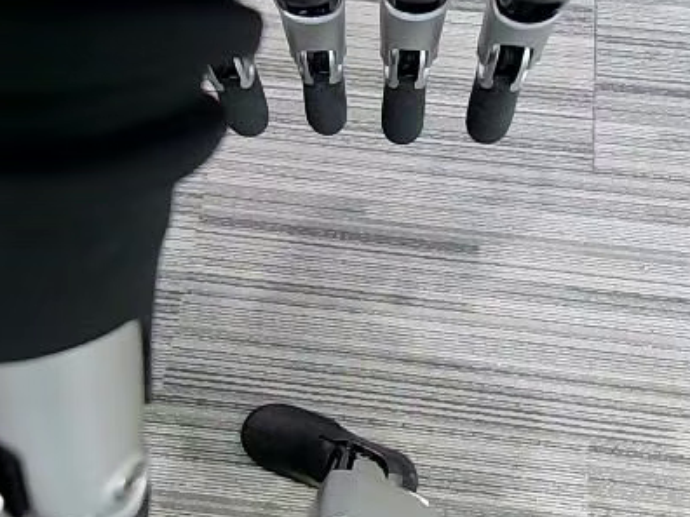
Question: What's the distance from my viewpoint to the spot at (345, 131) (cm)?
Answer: 64.5 cm

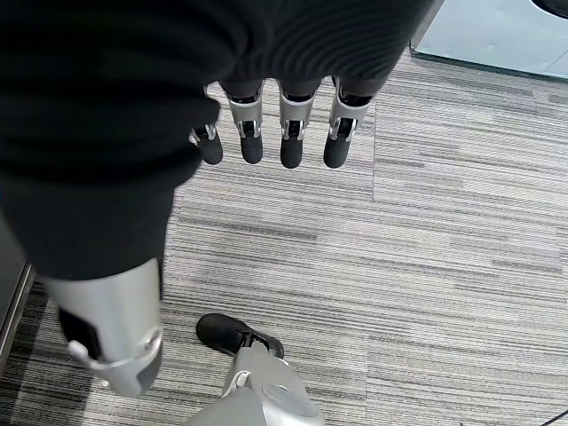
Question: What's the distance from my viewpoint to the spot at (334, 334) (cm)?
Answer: 58.2 cm

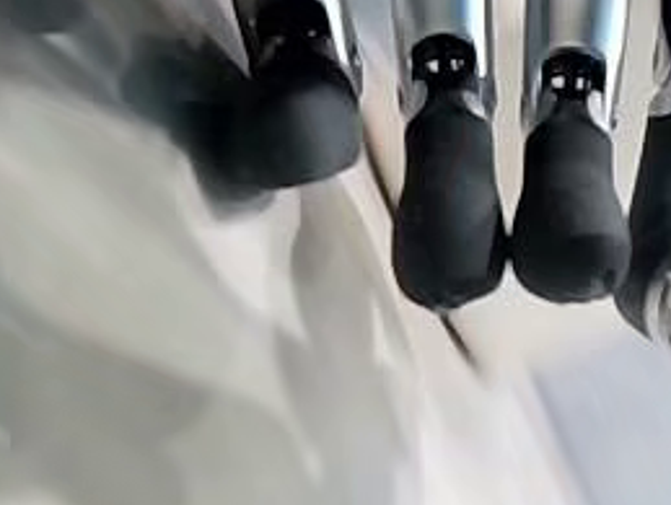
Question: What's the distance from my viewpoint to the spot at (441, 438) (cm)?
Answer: 17.1 cm

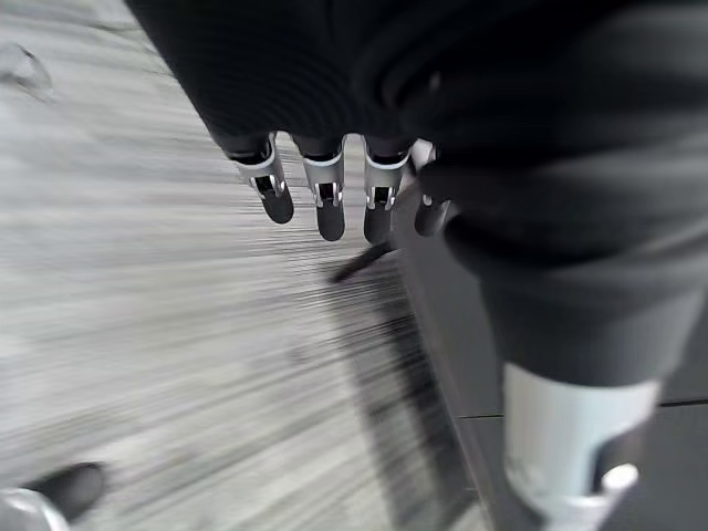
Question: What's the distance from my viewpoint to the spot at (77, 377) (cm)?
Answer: 47.5 cm

